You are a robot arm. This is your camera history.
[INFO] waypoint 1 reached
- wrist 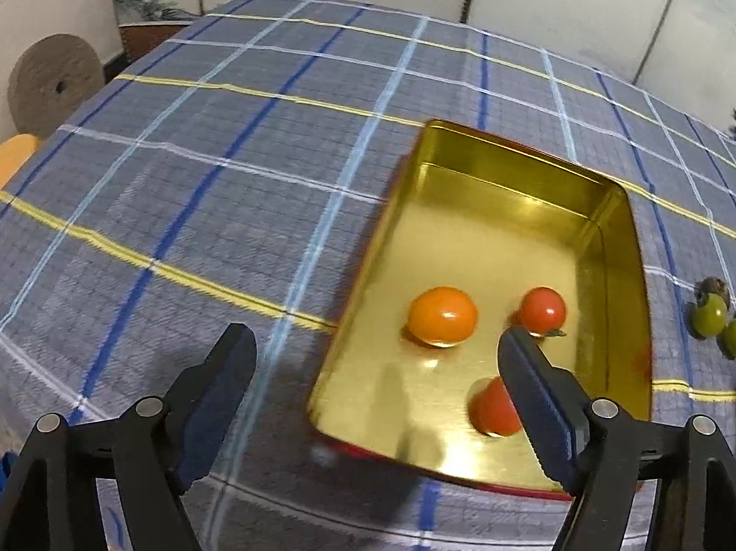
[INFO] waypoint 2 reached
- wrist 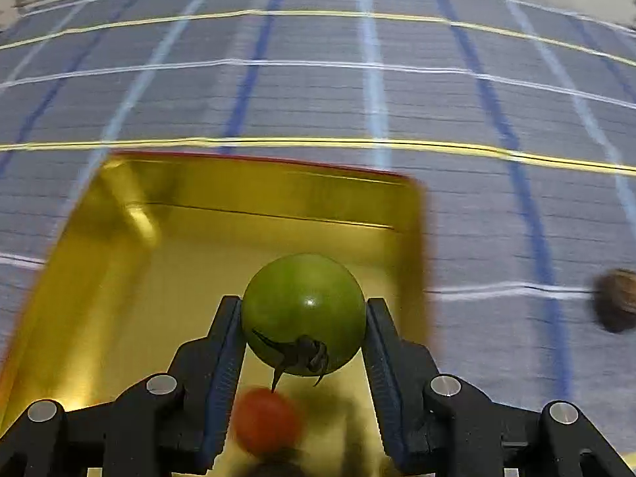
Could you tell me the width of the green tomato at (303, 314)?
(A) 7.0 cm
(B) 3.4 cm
B
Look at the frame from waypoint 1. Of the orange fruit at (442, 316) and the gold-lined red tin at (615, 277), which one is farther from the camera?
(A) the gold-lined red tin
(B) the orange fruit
A
